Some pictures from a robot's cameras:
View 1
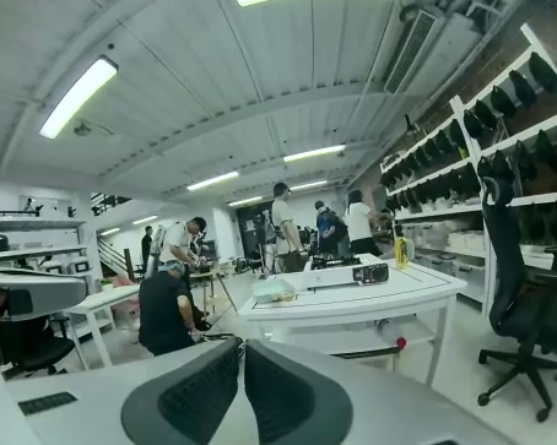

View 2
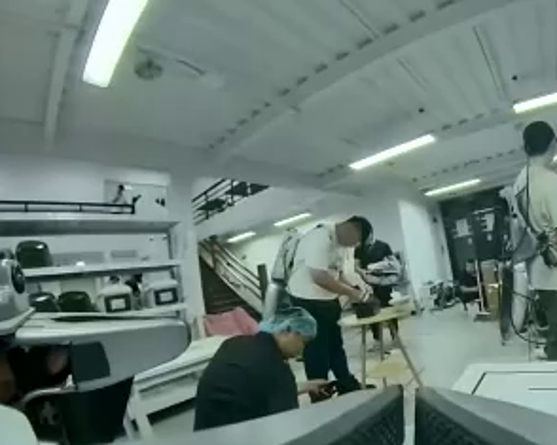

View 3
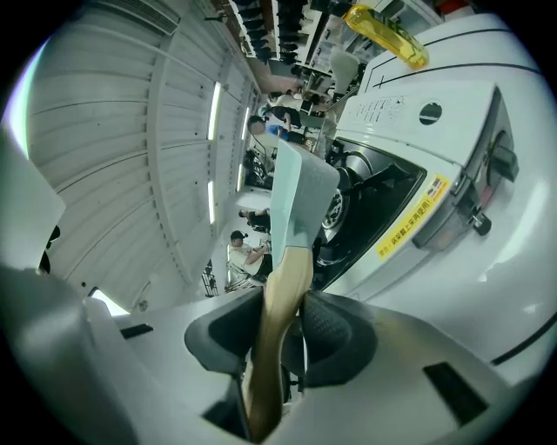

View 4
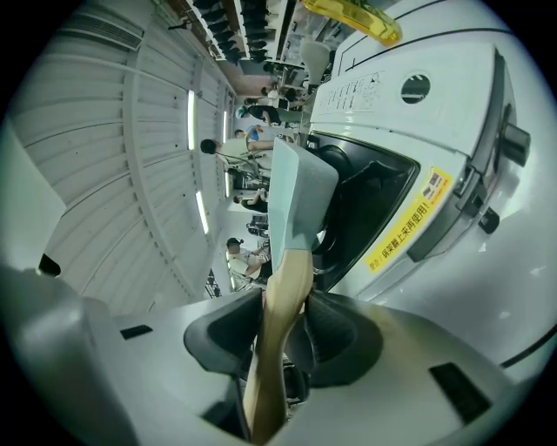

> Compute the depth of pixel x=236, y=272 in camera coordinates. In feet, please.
6.8 feet
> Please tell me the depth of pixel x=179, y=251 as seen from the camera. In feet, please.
9.1 feet
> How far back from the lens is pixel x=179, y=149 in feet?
7.6 feet
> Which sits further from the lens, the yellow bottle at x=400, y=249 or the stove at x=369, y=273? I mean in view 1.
the yellow bottle
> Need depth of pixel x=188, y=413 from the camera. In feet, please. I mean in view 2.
9.2 feet
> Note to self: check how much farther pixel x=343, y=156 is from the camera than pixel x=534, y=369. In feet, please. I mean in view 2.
14.0 feet
